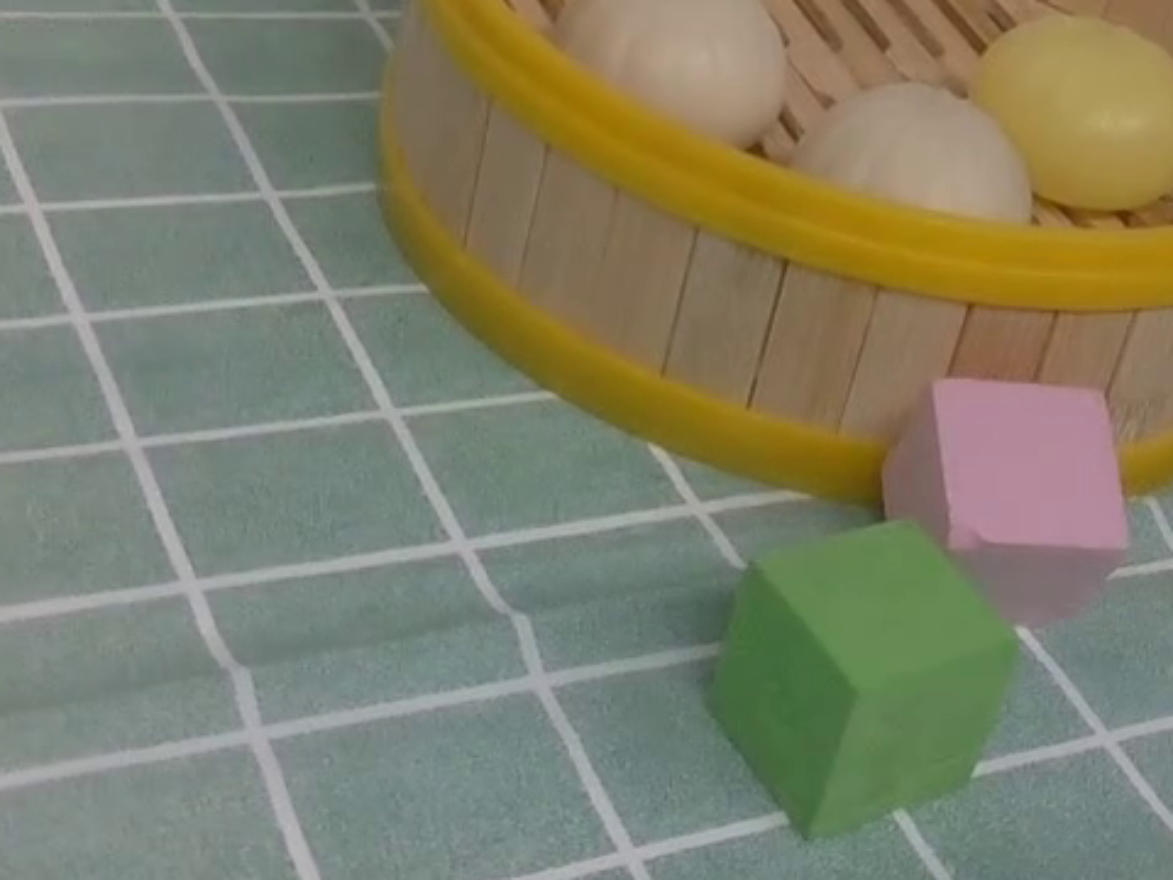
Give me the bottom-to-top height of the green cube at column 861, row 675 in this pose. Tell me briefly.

I'd say 0.033 m.

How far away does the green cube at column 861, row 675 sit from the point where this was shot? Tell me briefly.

It's about 0.348 m away.

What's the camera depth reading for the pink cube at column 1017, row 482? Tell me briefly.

I'd say 0.401 m.

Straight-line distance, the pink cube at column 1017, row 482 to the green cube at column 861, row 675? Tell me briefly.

Best guess: 0.065 m.

